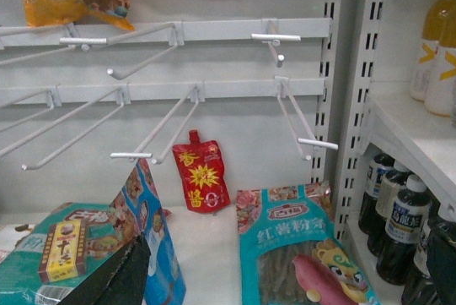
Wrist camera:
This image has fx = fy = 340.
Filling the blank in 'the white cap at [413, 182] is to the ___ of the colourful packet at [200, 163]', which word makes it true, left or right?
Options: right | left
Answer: right
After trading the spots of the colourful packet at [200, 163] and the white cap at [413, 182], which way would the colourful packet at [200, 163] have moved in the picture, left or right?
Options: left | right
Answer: right
